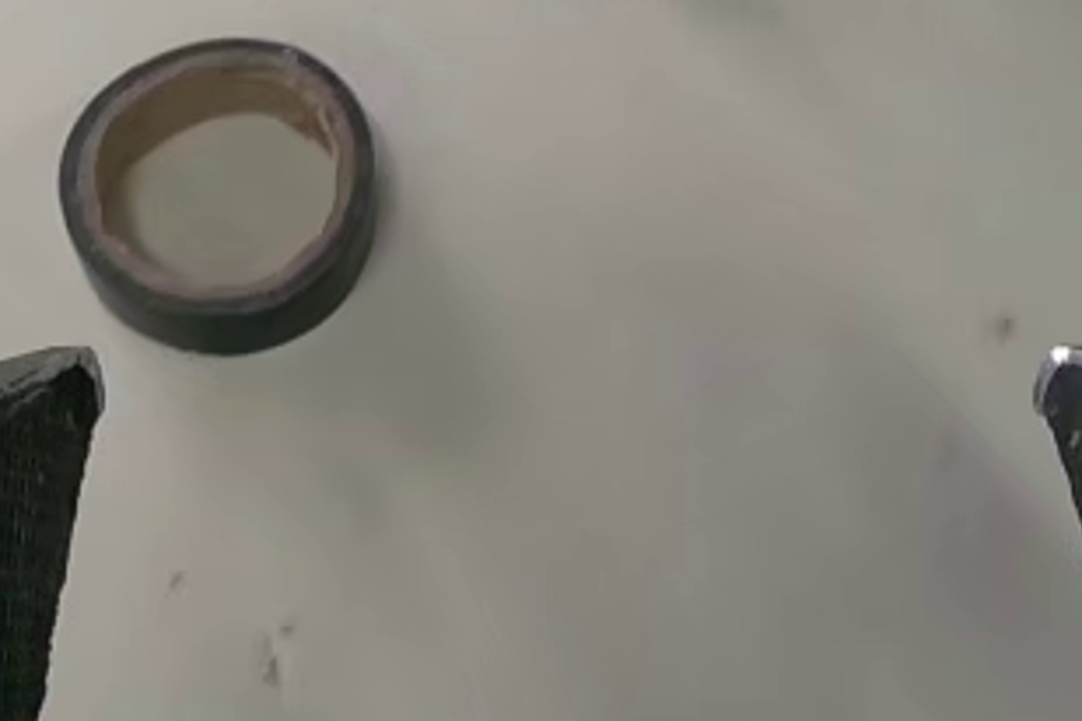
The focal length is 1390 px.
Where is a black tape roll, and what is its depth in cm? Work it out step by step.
Location: (183, 89)
Endpoints: (78, 248), (373, 149)
Size in the image = sqrt((373 - 78)^2 + (248 - 149)^2) = 311 px
Physical size ≈ 3.9 cm
Depth = focal length * physical size / size in the image = 1390 * 3.9 / 311 = 17.4 cm
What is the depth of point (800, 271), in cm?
18.3
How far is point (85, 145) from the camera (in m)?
0.18
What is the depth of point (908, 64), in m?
0.20
